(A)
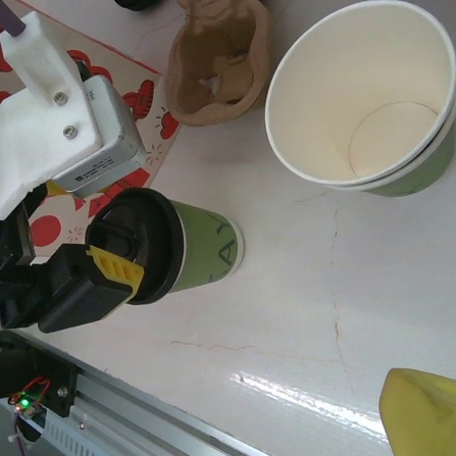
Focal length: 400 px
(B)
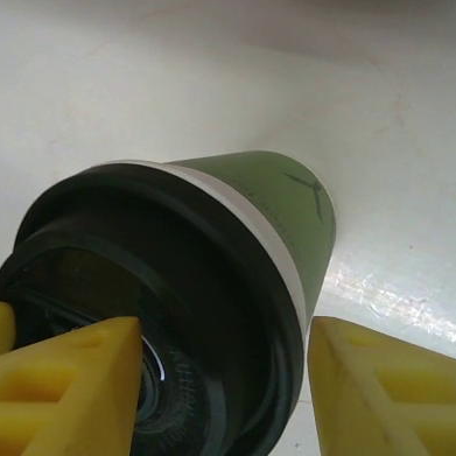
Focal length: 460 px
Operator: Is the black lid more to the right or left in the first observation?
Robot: Left.
